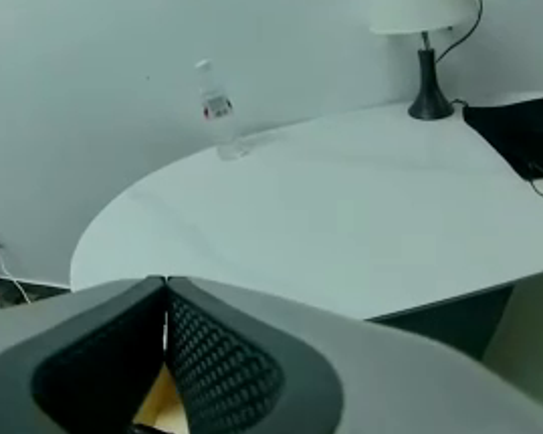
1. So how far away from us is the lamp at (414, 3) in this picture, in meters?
The camera sees the lamp at (414, 3) at a depth of 0.43 m.
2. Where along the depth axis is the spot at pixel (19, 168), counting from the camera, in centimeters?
The depth of the spot at pixel (19, 168) is 88 cm.
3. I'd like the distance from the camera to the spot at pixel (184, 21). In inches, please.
The distance from the camera to the spot at pixel (184, 21) is 23 in.
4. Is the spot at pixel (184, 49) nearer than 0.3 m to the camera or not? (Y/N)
N.
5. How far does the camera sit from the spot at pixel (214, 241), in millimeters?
The z-distance from the camera to the spot at pixel (214, 241) is 462 mm.
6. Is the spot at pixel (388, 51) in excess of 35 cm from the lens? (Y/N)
Y.
